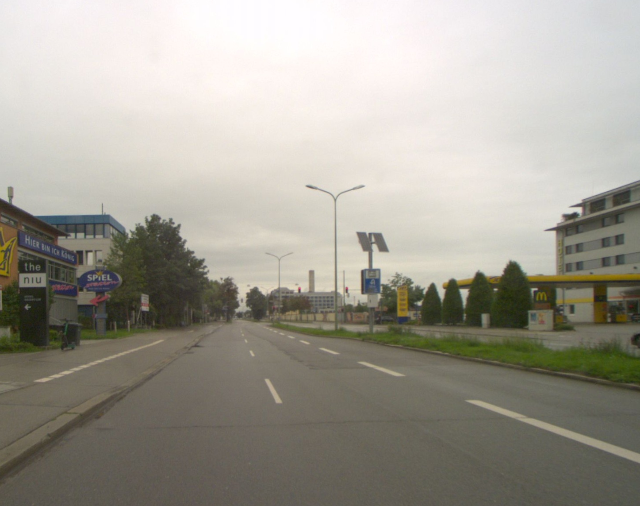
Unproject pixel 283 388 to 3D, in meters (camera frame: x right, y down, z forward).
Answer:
(-0.85, 3.04, 8.78)

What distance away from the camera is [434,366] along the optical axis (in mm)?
12795

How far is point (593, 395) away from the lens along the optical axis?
854 cm

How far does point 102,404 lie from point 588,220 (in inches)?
3007

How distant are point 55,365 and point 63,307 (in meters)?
26.2

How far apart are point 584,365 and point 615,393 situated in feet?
7.05

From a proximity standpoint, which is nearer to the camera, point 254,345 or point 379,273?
point 254,345

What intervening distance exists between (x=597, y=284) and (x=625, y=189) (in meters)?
15.8

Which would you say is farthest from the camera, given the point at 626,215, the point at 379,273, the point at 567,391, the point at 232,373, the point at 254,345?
the point at 626,215

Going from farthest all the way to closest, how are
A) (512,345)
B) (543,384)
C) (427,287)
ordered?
1. (427,287)
2. (512,345)
3. (543,384)

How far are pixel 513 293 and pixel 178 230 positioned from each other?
35824 mm

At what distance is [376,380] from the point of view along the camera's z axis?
9.91 meters

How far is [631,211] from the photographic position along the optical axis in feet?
211

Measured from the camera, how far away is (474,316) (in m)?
46.3

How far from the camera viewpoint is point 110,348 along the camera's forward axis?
55.5 ft

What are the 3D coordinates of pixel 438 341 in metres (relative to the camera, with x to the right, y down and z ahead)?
(4.51, 3.69, 17.44)

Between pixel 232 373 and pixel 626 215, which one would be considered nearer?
pixel 232 373

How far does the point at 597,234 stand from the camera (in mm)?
68713

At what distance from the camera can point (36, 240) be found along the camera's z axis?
2783 centimetres

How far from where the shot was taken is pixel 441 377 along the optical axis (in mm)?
10378

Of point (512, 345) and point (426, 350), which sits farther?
point (426, 350)

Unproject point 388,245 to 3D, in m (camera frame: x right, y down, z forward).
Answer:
(3.66, -0.26, 26.08)

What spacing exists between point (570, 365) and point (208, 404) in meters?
8.33
